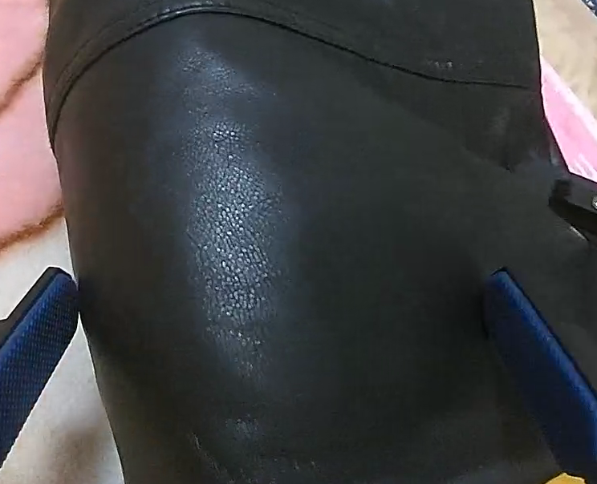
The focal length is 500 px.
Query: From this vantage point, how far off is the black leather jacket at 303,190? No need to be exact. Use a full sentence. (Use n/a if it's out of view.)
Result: The depth of the black leather jacket at 303,190 is 10 centimetres.
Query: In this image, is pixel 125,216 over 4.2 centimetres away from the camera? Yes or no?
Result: yes
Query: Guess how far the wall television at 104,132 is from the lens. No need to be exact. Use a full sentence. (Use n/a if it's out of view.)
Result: n/a
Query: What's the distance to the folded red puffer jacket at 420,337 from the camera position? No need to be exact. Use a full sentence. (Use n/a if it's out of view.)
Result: n/a
